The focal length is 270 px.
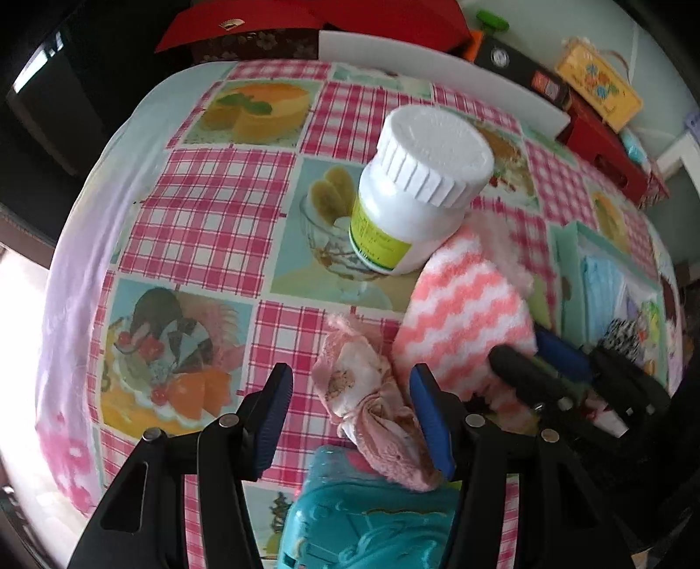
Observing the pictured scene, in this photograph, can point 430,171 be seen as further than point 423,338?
No

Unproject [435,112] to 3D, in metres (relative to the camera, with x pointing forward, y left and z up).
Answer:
(0.094, -0.039, 0.084)

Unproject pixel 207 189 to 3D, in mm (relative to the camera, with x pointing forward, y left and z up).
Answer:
(176, 110, 87)

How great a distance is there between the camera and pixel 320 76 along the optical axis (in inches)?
8.65

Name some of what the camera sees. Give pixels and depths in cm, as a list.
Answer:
- crumpled pale pink cloth (368, 398): 11.7 cm
- pink-and-white zigzag fuzzy sock (464, 320): 13.1 cm
- white pill bottle (420, 184): 9.1 cm
- checked tablecloth (210, 210): 17.2 cm
- teal plastic case (363, 530): 6.9 cm

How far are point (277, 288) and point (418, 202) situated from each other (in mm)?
105

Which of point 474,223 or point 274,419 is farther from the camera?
point 474,223

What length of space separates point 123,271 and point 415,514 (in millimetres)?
232

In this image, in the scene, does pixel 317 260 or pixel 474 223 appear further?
pixel 317 260

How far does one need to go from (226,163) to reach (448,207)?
0.587 ft

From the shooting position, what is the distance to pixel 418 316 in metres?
0.14

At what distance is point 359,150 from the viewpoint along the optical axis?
0.659 ft

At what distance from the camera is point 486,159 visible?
3.54 inches

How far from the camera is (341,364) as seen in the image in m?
0.12

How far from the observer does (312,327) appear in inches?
6.54

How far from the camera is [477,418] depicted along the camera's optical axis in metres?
0.07

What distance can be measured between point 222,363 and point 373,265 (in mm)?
114

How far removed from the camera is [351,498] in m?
0.07
